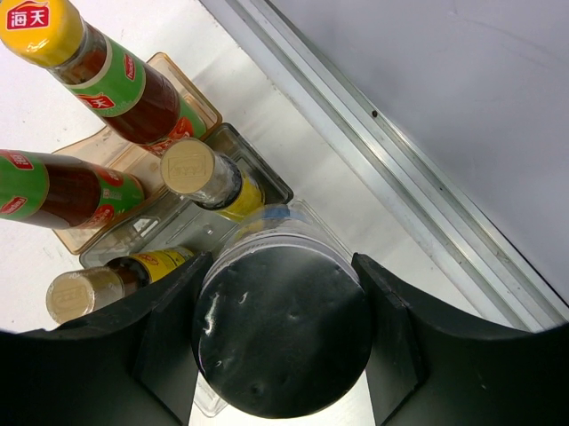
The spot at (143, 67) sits 20.6 centimeters from the camera.
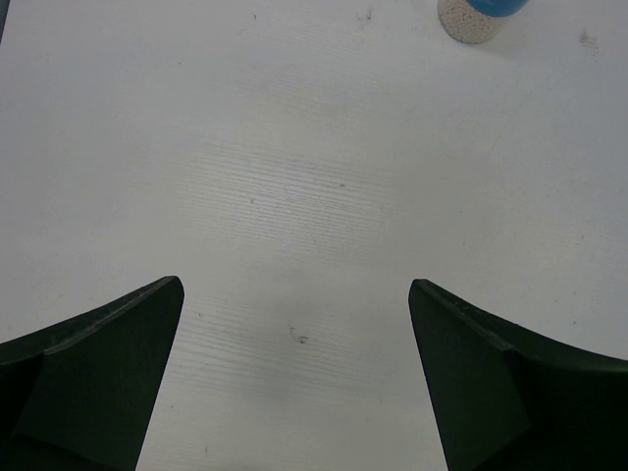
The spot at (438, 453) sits 31.0 centimeters from the camera.
